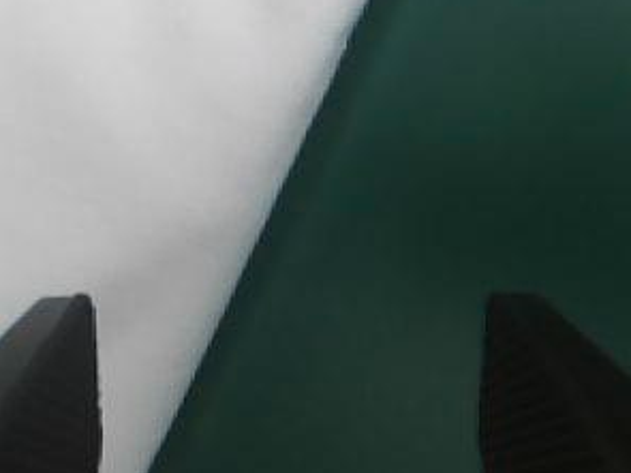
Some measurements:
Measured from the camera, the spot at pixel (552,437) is 99 millimeters away.
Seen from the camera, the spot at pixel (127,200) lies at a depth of 198 millimeters.
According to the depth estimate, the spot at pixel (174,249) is 199 millimeters from the camera.
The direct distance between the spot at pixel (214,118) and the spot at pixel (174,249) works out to 26 millimeters.
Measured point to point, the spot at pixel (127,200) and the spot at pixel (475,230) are 65 millimeters apart.
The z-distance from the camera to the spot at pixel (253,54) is 188 millimeters.
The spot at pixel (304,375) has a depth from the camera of 203 millimeters.
